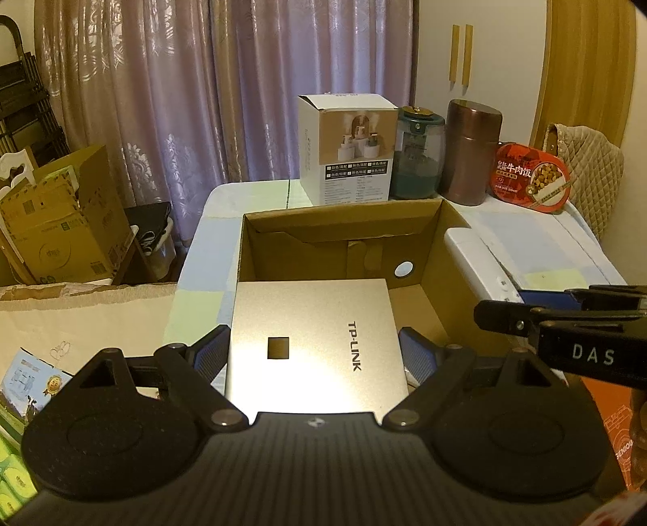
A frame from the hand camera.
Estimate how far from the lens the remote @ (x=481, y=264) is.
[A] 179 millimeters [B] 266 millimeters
[A] 179 millimeters
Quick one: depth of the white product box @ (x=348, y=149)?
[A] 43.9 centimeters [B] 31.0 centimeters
[A] 43.9 centimeters
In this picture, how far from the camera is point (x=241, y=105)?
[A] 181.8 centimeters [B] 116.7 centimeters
[B] 116.7 centimeters
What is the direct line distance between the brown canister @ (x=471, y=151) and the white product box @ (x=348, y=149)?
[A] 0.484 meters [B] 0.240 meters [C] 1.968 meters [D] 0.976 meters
[B] 0.240 meters
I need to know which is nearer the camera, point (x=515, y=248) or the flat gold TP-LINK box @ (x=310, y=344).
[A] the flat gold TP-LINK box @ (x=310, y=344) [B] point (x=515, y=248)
[A] the flat gold TP-LINK box @ (x=310, y=344)
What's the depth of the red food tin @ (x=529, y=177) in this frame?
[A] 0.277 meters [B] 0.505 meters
[B] 0.505 meters
